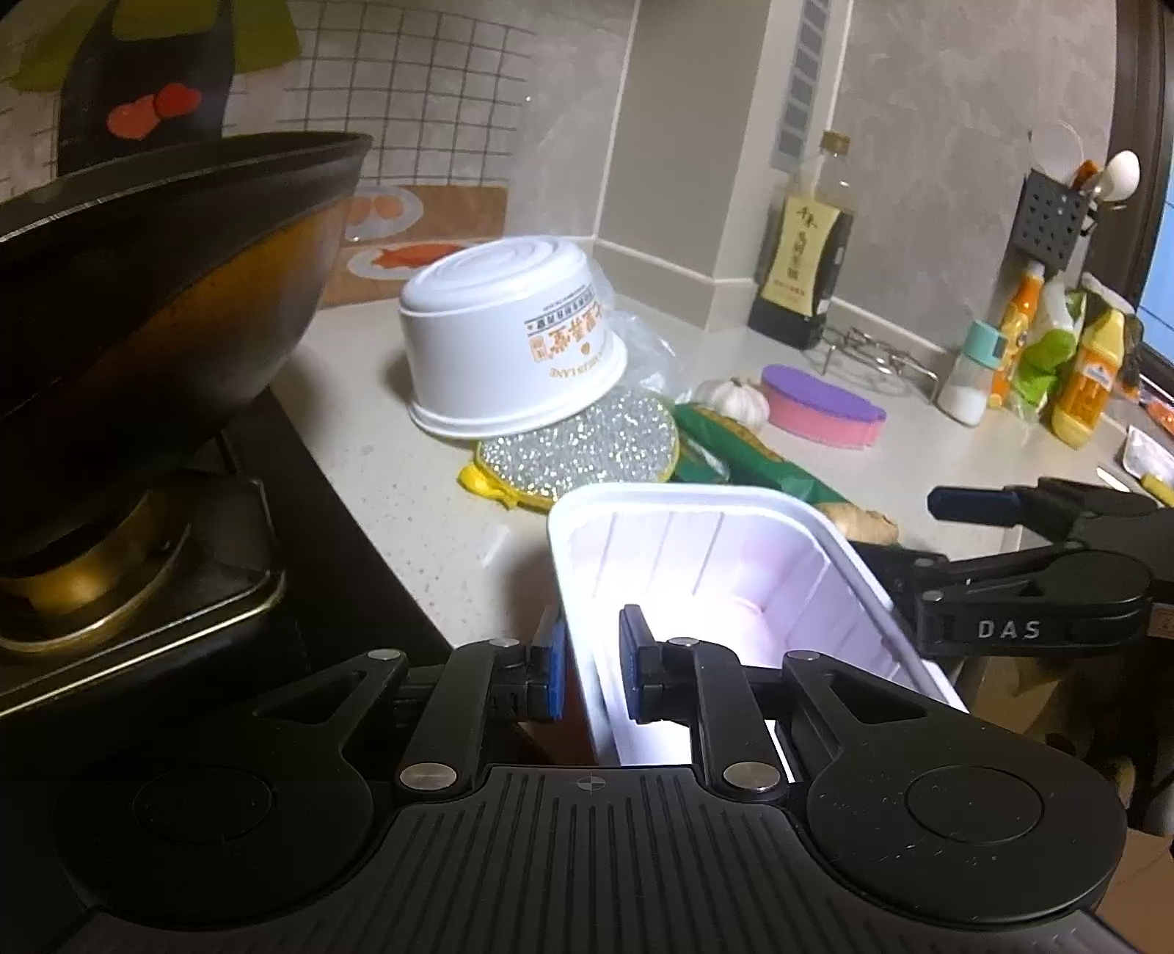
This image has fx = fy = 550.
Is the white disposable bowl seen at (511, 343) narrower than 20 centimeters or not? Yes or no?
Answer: yes
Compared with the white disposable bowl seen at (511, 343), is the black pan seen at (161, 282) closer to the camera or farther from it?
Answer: closer
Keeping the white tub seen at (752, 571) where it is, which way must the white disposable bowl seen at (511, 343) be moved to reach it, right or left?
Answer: right
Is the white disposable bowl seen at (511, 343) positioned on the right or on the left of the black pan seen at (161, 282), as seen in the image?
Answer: right
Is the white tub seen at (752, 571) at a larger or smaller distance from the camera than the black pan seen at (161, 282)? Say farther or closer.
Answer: farther
